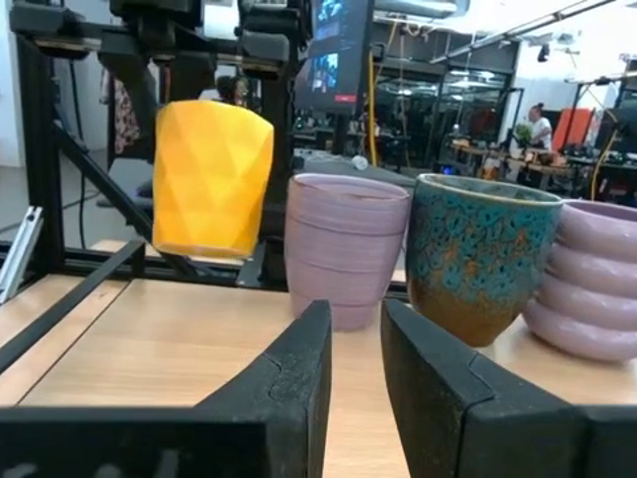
Q1. How distant is pixel x=524, y=314 from the orange mug seen at x=210, y=179?
[A] 262 mm
[B] 179 mm
A1. [A]

Q2. How far from the camera would you say pixel x=323, y=324 is?
[A] 88 mm
[B] 13 mm
[C] 24 mm
[D] 46 mm
A2. [A]

Q3. Using depth, how far is pixel x=543, y=125 from pixel x=560, y=105?
[A] 636 mm
[B] 416 mm
A3. [B]

Q4. Depth of the orange mug seen at x=210, y=179 from the viewer?
[A] 299 mm
[B] 523 mm
A4. [A]

Q5. Pixel x=543, y=125 closer than 11000 mm to the lens?
[A] Yes
[B] No
A5. [A]

Q6. Which object, pixel x=454, y=360 or pixel x=504, y=94, has more distance to the camera?
[A] pixel x=454, y=360
[B] pixel x=504, y=94
A6. [B]

